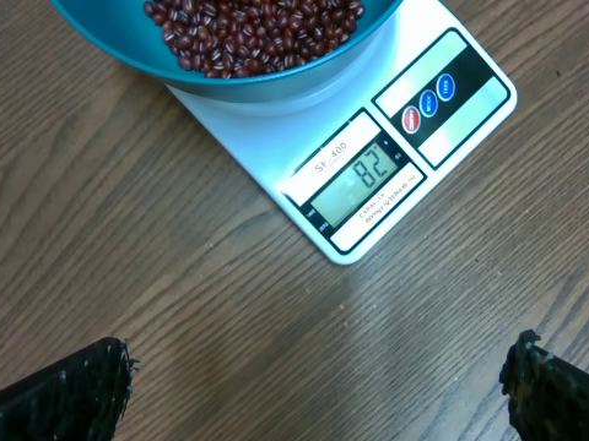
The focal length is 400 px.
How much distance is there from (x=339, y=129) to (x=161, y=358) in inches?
6.70

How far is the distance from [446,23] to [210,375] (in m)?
0.249

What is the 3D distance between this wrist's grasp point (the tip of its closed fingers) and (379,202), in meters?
0.144

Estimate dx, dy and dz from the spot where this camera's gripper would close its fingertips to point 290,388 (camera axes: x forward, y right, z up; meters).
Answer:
(0.140, -0.008, -0.065)

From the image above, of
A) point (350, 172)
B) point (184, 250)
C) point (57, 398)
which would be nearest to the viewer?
point (57, 398)

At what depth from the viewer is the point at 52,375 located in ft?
0.248

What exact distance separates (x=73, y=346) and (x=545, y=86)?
33.3 cm

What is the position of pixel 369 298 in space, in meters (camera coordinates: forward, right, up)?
(0.236, 0.046, -0.047)

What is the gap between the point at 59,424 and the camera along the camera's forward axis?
3.05 inches

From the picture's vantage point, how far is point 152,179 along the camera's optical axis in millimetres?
252

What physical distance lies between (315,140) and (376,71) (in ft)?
0.173

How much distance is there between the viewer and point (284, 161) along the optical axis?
0.742ft

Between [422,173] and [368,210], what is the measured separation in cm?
3.8

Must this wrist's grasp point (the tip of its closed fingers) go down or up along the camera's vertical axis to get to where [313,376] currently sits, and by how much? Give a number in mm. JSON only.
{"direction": "down", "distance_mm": 58}

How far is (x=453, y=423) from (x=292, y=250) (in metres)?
0.140

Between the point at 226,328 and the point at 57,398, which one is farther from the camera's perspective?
the point at 226,328

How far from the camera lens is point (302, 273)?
9.47 inches

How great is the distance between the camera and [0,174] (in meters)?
0.259

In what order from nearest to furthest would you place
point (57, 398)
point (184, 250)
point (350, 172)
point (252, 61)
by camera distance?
point (57, 398) < point (252, 61) < point (350, 172) < point (184, 250)

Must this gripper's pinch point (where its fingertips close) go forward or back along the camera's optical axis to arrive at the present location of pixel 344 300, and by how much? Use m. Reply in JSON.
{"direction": "forward", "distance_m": 0.142}

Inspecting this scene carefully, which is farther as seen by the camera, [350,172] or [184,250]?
[184,250]

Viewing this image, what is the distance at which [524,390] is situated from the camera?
88mm

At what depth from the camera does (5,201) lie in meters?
0.257

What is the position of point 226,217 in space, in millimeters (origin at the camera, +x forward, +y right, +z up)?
(247, -41, 2)

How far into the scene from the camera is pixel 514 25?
9.70 inches

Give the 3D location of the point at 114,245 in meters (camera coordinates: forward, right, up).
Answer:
(0.250, -0.109, -0.015)

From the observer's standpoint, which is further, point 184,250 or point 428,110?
point 184,250
